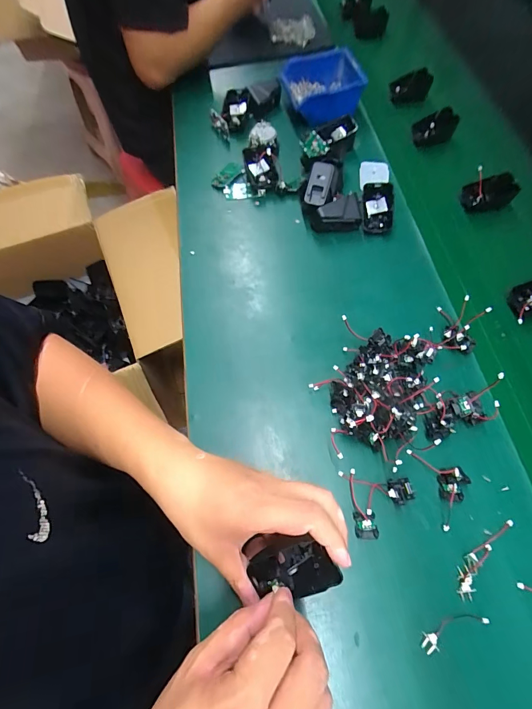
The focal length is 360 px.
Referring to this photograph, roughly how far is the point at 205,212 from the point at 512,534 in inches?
21.83

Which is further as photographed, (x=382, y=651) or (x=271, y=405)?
(x=271, y=405)

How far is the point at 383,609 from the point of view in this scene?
1.072ft

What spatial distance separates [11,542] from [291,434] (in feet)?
0.87

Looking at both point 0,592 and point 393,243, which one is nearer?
point 0,592

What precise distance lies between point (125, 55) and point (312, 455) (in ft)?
2.29

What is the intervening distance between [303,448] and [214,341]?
0.17 meters

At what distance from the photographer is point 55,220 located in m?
0.71

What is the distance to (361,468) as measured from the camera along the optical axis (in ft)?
1.24

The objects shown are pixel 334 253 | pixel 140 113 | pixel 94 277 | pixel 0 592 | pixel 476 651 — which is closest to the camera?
pixel 0 592

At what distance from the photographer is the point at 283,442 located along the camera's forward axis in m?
0.40

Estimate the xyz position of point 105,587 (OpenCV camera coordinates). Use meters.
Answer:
(-0.120, 0.175, 0.269)

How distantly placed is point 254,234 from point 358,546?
0.42m

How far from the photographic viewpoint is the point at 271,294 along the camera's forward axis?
479 millimetres

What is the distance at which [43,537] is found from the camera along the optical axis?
22.9cm

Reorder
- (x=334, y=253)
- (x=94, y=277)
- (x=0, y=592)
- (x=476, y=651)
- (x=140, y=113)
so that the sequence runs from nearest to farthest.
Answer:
(x=0, y=592) < (x=476, y=651) < (x=334, y=253) < (x=140, y=113) < (x=94, y=277)

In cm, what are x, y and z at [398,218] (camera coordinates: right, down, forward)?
(18.9, -19.4, 51.0)

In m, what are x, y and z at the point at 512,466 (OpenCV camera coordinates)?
(0.259, 0.117, 0.375)

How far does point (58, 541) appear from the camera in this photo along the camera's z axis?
0.24m

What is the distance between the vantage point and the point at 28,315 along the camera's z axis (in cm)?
34.8

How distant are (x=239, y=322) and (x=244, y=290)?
5.0 centimetres

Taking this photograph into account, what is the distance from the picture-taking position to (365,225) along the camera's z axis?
51.1 centimetres

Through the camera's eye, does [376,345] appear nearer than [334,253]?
Yes
